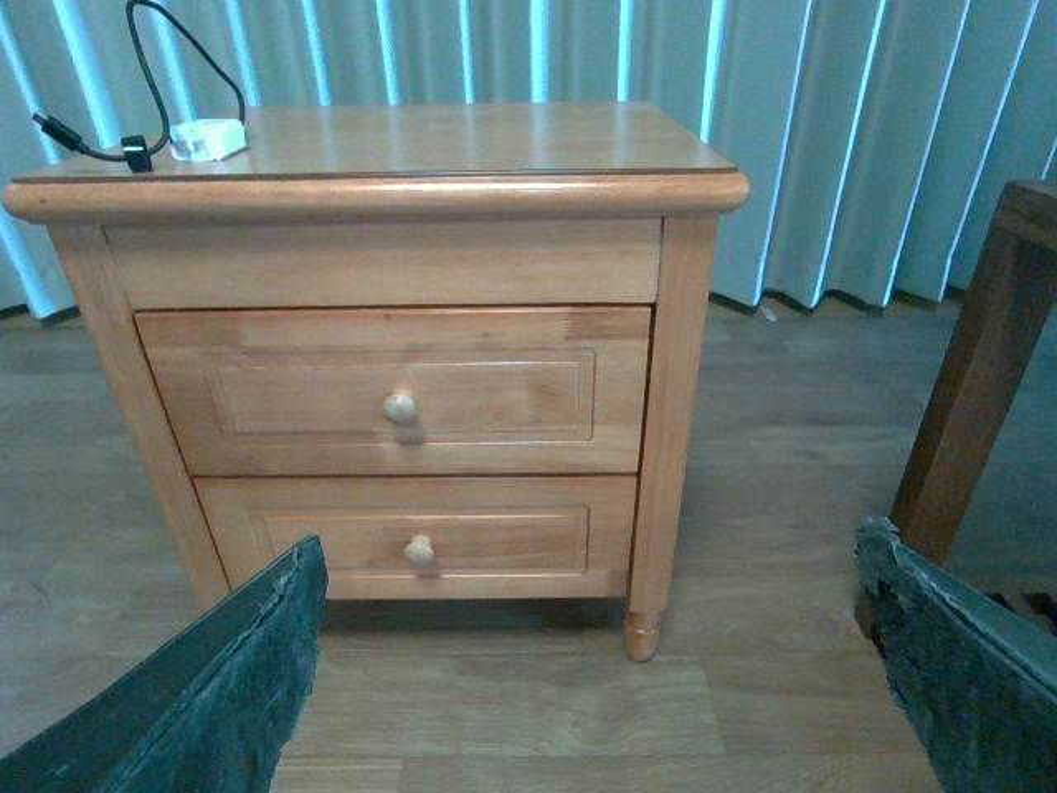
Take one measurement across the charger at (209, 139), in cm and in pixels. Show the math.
Actual span ≈ 5.0 cm
Edge pixels: (172, 142), (244, 138)
Apparent span = √((244 − 172)² + (142 − 138)²) = 72 px
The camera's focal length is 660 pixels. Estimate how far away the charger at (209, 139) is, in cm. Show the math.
Depth = focal length × actual span / apparent span = 660 × 5.0 / 72 = 45.8 cm
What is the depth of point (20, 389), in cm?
118.6
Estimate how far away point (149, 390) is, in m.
0.50
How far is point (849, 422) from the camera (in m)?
1.04
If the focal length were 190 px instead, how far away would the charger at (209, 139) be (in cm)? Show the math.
Depth = focal length × actual span / apparent span = 190 × 5.0 / 72 = 13.2 cm
